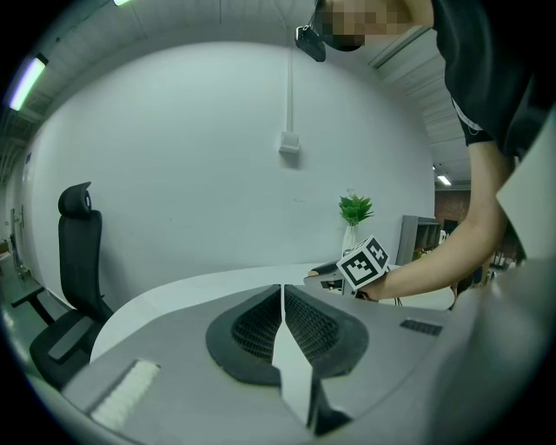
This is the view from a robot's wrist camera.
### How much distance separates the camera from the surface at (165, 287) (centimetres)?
approximately 34.8cm

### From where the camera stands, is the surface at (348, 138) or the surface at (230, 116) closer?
the surface at (230, 116)

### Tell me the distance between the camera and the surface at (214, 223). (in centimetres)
approximately 54.2cm

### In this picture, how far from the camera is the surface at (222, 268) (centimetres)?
approximately 56.8cm

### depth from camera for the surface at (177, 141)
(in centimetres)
approximately 45.8cm

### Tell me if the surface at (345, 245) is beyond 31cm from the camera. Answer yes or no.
yes

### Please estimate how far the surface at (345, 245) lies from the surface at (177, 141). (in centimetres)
approximately 92.1cm

